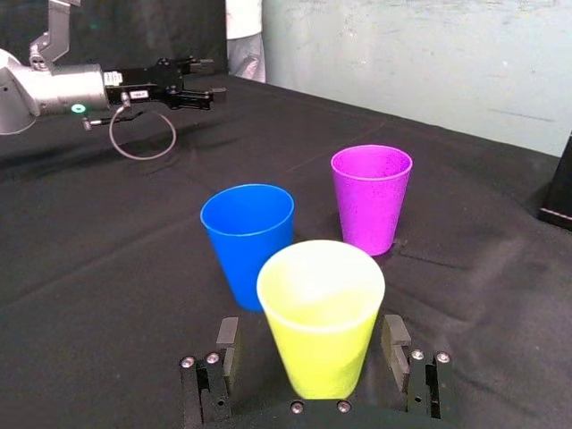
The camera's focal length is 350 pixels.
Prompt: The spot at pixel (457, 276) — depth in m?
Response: around 0.282 m

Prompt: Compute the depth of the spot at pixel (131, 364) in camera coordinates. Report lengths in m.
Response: around 0.239 m

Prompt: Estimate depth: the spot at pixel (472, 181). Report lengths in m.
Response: around 0.398 m

